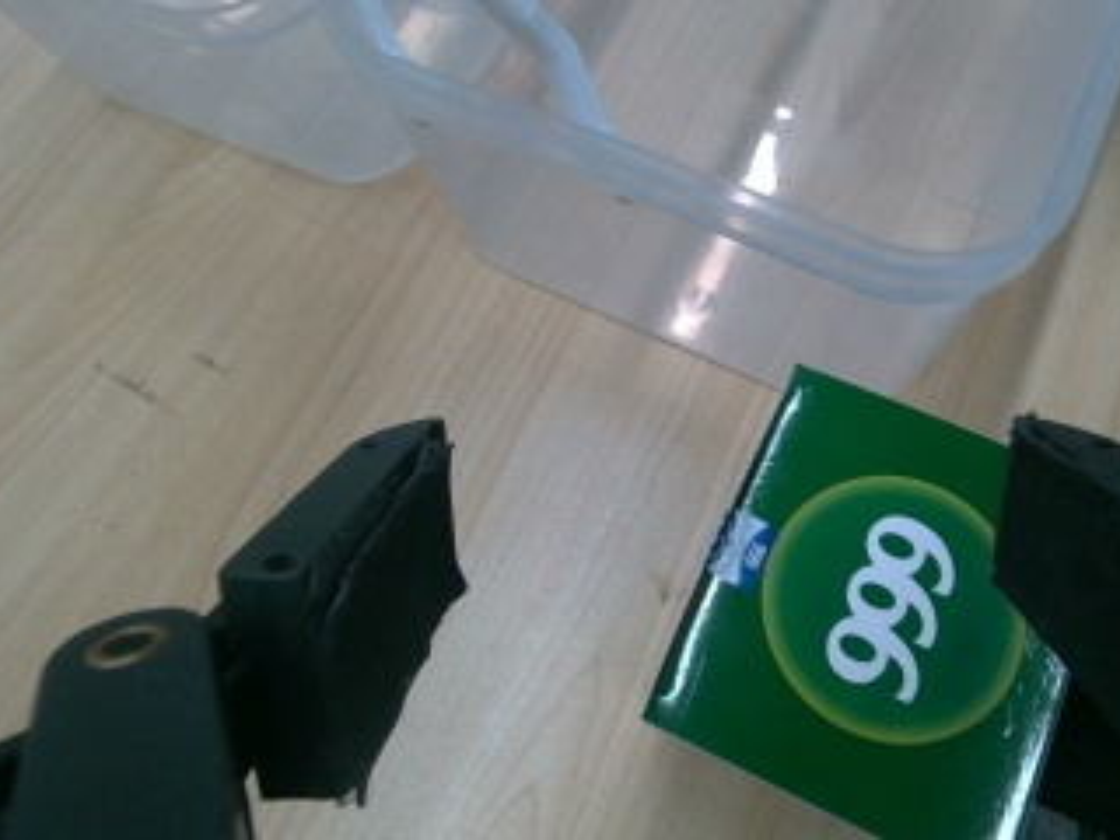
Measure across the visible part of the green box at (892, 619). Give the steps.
Physical span ≈ 7.3 cm
Edges: (715, 543), (1062, 692)
Span in pixels = √((1062 − 715)² + (692 − 543)²) = 378 px
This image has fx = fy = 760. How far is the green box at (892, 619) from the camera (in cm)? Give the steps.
Distance = focal length × physical span ÷ span in pixels = 760 × 7.3 ÷ 378 = 14.7 cm
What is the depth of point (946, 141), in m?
0.284
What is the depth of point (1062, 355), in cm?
25.4
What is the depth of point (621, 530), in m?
0.238
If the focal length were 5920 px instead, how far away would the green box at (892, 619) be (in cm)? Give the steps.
Distance = focal length × physical span ÷ span in pixels = 5920 × 7.3 ÷ 378 = 114.3 cm
